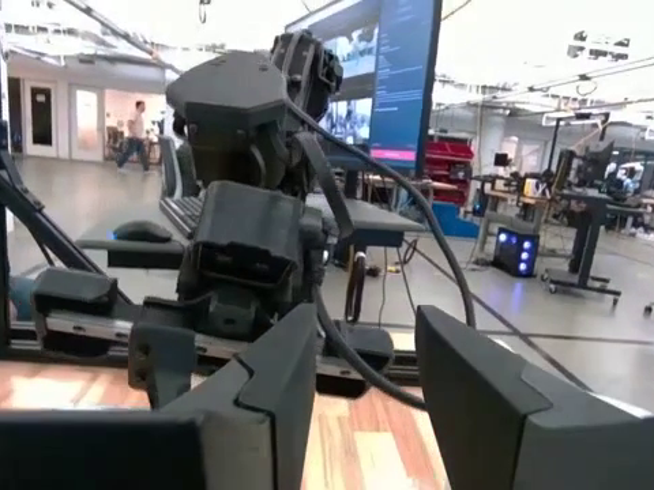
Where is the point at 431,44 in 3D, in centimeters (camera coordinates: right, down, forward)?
(19.8, -38.2, 83.7)

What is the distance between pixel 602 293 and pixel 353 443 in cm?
491.3

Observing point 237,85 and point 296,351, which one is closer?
point 296,351

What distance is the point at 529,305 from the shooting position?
12.935 ft

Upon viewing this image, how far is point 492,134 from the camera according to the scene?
216.59 inches

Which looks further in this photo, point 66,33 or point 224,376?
point 66,33

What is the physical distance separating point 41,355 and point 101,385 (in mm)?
102

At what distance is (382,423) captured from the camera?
0.52 m

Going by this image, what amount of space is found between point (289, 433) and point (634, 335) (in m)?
4.24

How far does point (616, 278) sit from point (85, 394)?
5740 mm

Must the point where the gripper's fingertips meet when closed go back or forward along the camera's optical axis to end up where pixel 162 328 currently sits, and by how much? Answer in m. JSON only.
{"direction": "forward", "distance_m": 0.097}

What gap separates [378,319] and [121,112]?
3.85m

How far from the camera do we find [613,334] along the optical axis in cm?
345.9

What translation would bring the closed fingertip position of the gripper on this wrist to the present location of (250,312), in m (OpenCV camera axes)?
(-0.049, 0.015, 0.115)

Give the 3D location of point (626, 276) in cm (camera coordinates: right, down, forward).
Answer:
(347.2, 37.3, 510.5)

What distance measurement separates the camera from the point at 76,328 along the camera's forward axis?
217mm

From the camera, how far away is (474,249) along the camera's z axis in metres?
5.44

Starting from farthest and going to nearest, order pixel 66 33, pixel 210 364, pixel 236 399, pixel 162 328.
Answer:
1. pixel 66 33
2. pixel 210 364
3. pixel 162 328
4. pixel 236 399

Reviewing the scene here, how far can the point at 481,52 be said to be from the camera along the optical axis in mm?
5114

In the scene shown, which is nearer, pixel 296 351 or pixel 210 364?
pixel 296 351

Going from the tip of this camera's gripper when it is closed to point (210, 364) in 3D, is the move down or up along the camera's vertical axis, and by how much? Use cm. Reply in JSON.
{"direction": "down", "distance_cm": 4.3}

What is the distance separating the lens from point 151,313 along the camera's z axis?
0.708 ft

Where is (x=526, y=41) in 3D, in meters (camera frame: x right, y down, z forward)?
(2.286, -2.334, 5.043)

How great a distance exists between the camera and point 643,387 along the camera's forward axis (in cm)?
269.6

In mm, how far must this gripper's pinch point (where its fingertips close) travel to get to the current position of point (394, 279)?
4154

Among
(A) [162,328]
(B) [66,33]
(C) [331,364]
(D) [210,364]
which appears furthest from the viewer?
(B) [66,33]

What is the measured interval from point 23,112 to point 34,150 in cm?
42.0
